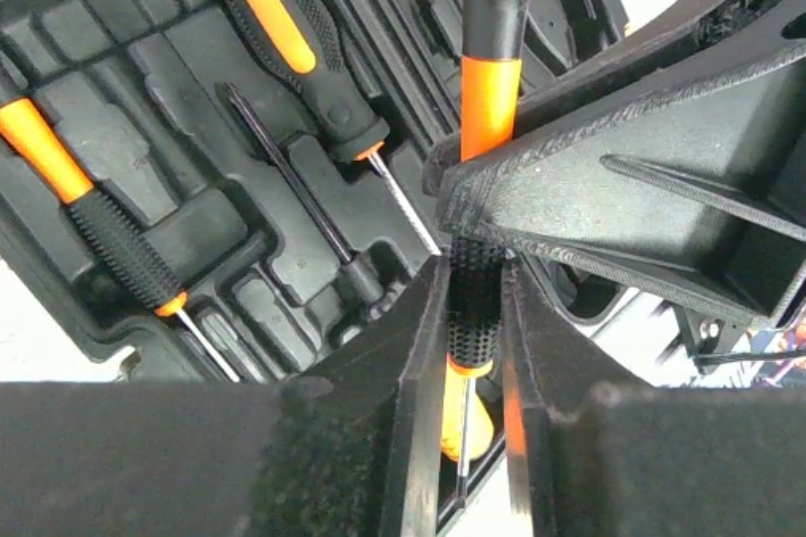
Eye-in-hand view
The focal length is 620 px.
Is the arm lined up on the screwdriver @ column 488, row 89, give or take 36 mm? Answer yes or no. No.
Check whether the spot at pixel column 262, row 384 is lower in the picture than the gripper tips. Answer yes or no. Yes.
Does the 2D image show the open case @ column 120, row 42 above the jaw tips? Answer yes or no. Yes.
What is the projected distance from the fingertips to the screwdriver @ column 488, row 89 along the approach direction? The gripper's remaining advance to be level with the screwdriver @ column 488, row 89 is 1.1 cm.
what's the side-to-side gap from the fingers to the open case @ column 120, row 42 The left/right displacement of the open case @ column 120, row 42 relative to the tool tip is 12.2 cm to the left.
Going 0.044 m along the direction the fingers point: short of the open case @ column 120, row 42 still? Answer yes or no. Yes.
